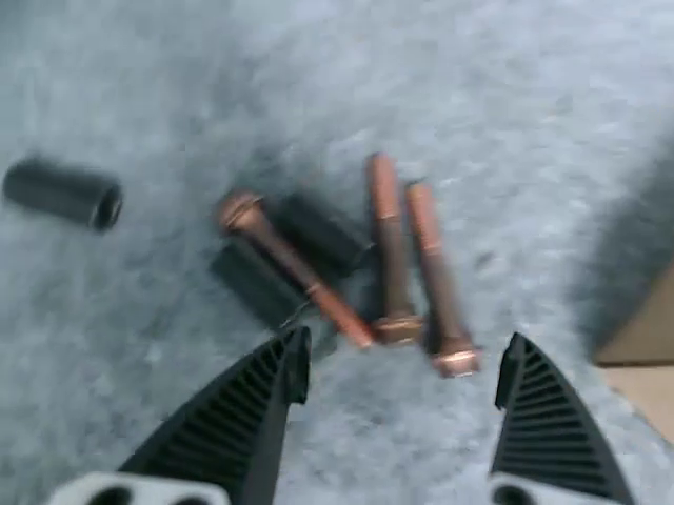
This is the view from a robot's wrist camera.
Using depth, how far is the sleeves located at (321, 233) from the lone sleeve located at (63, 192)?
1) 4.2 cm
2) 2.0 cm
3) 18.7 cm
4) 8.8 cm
4
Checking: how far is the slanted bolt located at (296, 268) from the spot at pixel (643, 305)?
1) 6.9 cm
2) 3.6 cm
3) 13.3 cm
3
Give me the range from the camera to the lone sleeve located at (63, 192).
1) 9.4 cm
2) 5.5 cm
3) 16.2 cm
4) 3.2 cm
3
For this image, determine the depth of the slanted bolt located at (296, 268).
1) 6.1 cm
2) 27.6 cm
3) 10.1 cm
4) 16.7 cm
4
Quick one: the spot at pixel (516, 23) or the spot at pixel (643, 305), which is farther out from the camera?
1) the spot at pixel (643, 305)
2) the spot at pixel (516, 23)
2
